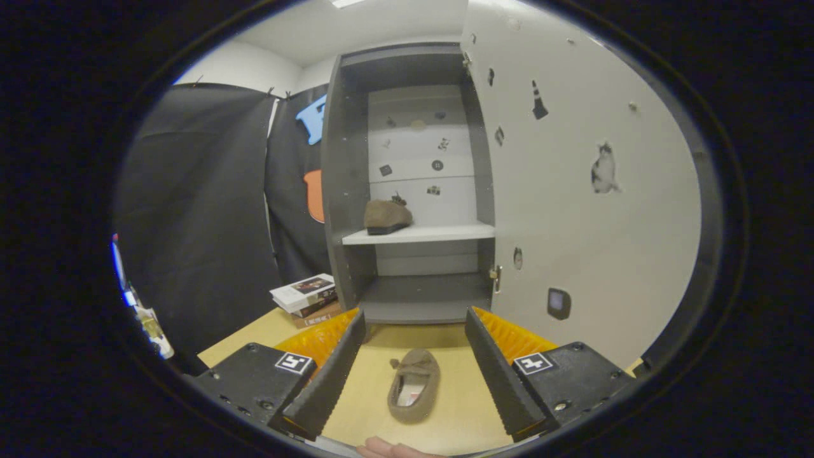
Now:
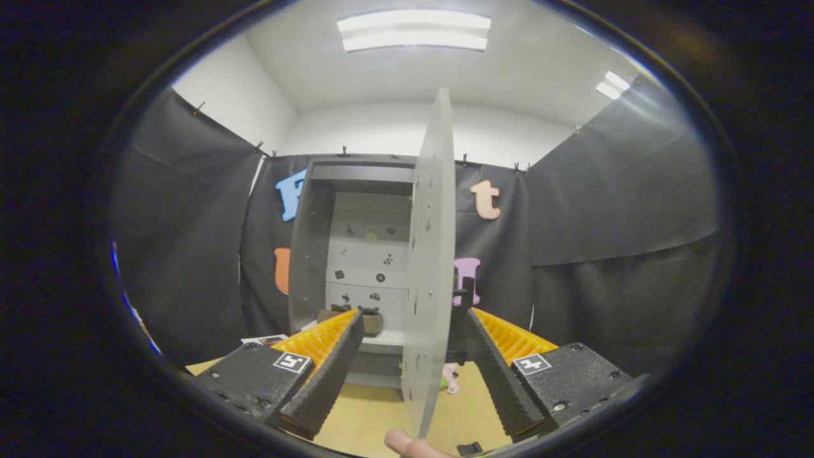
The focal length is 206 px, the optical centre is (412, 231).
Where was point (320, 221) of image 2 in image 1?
[355, 111]
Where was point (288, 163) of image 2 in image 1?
[305, 96]
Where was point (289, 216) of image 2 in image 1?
[316, 139]
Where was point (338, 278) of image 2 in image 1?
[384, 175]
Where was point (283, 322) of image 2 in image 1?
[322, 258]
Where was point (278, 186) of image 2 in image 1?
[299, 116]
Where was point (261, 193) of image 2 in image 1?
[280, 130]
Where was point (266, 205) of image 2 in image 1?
[287, 139]
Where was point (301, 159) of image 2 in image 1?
[320, 89]
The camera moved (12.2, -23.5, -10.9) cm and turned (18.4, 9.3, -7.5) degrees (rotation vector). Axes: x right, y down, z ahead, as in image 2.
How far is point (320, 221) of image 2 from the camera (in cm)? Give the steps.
In image 1: (355, 111)
Lens distortion: too large to triangulate
Depth ≈ 71.5 cm
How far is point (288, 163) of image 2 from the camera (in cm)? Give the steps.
In image 1: (305, 96)
Lens distortion: too large to triangulate
Depth ≈ 114.6 cm
